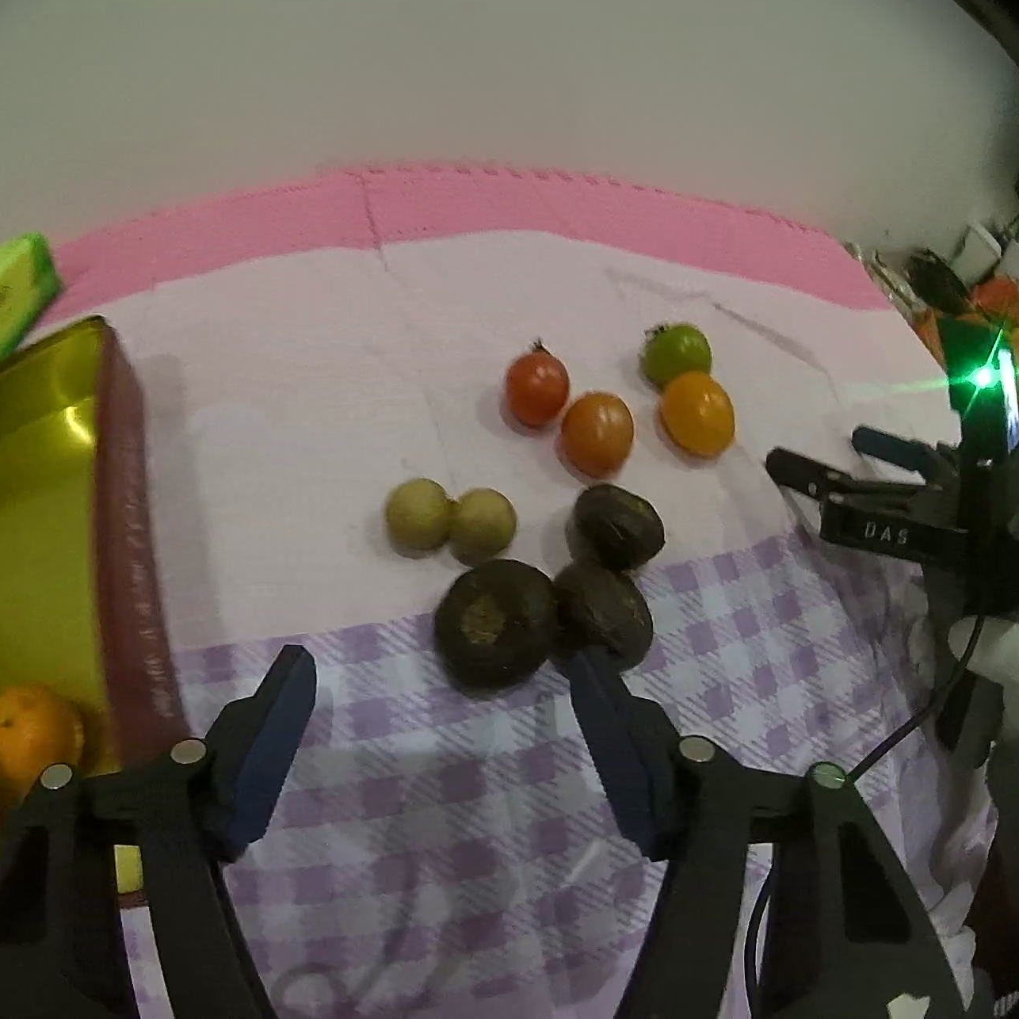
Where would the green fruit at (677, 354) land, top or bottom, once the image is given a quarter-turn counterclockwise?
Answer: top
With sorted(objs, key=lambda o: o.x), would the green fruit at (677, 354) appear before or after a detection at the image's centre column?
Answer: after
